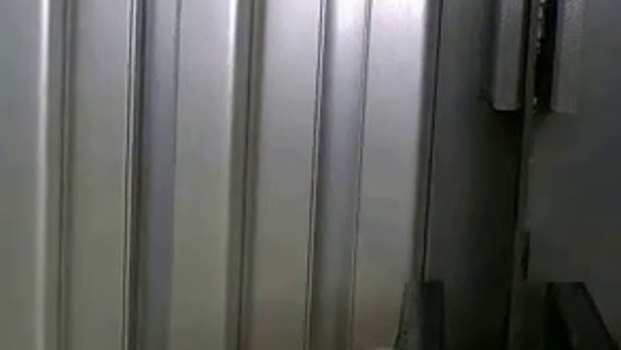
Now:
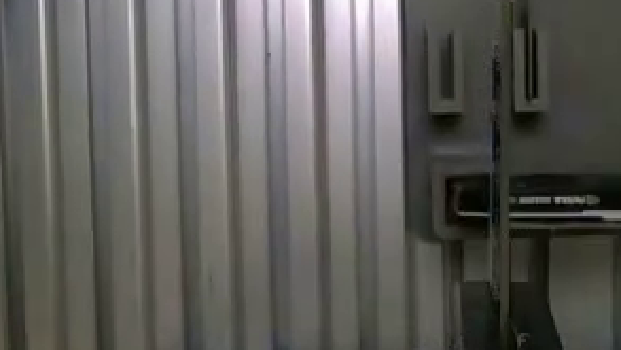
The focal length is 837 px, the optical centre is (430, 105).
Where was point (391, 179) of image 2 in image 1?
out of view
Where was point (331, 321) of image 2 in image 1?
out of view
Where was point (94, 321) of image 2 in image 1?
out of view
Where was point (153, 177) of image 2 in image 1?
out of view
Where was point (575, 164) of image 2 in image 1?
out of view
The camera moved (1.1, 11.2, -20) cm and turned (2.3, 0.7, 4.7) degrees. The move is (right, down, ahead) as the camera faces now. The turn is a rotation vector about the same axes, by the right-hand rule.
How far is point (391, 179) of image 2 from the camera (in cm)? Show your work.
In image 1: out of view, so can't triangulate
Depth: about 38.1 cm
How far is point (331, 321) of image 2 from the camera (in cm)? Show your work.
In image 1: out of view, so can't triangulate
Depth: about 38.4 cm
